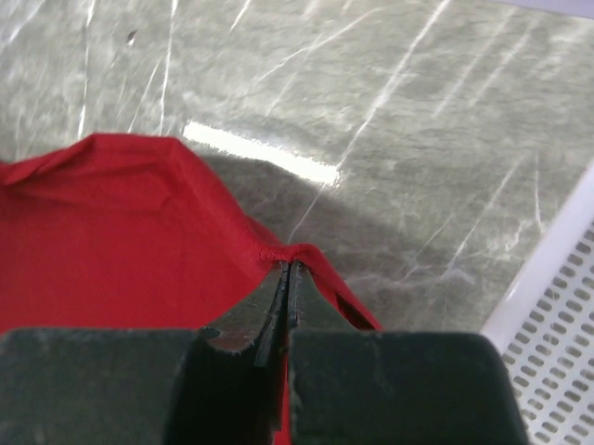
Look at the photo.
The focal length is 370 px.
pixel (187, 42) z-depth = 33 centimeters
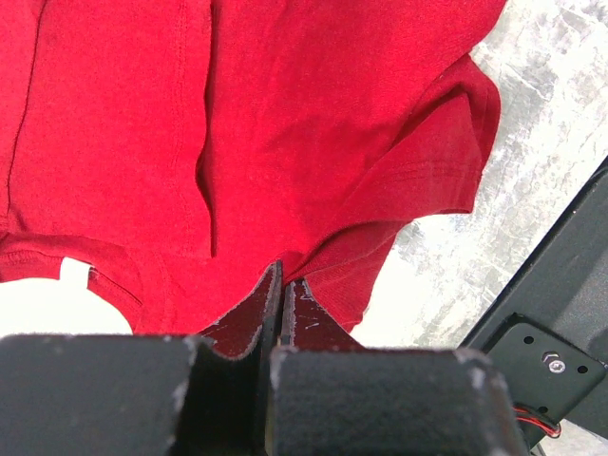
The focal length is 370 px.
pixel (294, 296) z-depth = 11 centimeters
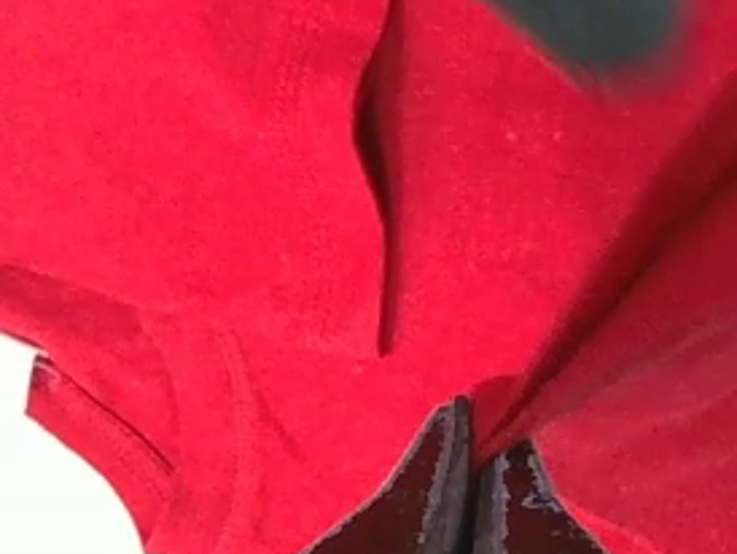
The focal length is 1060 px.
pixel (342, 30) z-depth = 26 centimeters
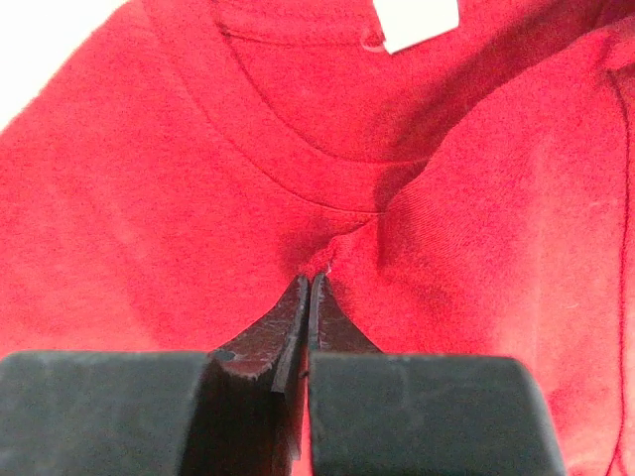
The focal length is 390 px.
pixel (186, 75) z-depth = 13 centimeters
